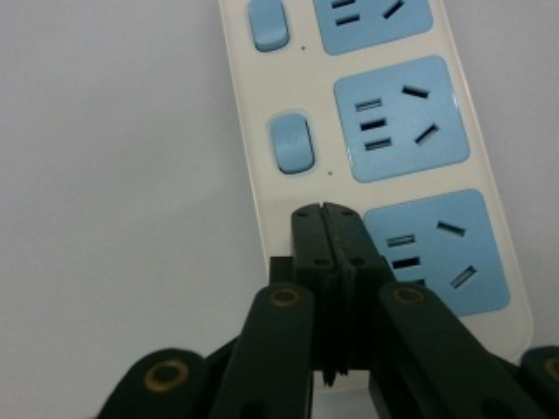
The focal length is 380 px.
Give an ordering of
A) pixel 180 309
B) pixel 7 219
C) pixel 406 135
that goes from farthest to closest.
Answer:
pixel 7 219 → pixel 180 309 → pixel 406 135

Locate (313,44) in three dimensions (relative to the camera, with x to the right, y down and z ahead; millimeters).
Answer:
(11, -53, 121)

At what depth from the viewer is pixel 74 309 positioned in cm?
15.6

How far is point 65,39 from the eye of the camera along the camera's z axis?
0.18 meters

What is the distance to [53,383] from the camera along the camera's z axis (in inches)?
6.02

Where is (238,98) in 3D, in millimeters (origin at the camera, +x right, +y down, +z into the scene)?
(-13, -36, 125)

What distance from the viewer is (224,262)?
0.15m

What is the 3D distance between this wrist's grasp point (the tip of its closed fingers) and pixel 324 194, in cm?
1.2

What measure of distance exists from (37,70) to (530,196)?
0.21 meters

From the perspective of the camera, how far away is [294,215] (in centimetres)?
10.3

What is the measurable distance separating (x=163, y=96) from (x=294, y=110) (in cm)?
7.1

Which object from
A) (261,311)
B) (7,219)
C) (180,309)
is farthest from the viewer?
(7,219)

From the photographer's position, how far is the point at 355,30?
0.12 metres

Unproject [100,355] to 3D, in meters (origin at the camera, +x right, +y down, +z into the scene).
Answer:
(-0.070, 0.057, 0.151)

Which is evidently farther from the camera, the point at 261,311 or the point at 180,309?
the point at 180,309

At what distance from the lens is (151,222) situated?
15.5cm

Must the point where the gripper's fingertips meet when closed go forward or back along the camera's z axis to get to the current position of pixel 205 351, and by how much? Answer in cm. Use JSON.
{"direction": "forward", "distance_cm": 3.0}

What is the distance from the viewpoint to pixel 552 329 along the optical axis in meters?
0.12

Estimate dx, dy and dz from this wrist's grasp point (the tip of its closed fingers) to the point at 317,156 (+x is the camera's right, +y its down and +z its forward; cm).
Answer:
(-0.2, -2.4, 0.3)

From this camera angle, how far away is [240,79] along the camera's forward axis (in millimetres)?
125

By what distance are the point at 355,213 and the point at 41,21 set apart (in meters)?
0.18

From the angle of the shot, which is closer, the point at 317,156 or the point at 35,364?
the point at 317,156

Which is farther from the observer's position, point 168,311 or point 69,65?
point 69,65

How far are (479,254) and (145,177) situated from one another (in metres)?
0.13

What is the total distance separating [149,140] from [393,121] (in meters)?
0.10

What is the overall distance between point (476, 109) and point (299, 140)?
0.238 feet

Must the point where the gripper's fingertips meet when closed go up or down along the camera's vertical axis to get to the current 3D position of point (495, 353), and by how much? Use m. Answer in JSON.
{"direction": "down", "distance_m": 0.031}
